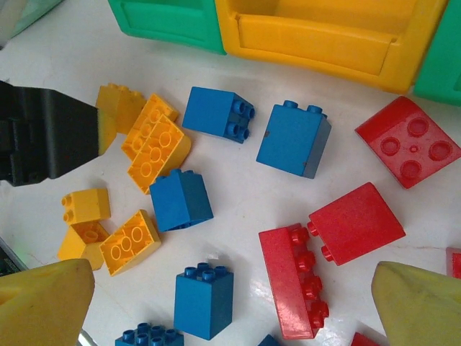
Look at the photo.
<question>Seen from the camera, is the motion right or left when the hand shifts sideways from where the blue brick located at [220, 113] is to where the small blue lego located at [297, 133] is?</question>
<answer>Right</answer>
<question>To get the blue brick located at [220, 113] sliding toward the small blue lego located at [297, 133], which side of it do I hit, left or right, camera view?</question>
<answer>Left</answer>
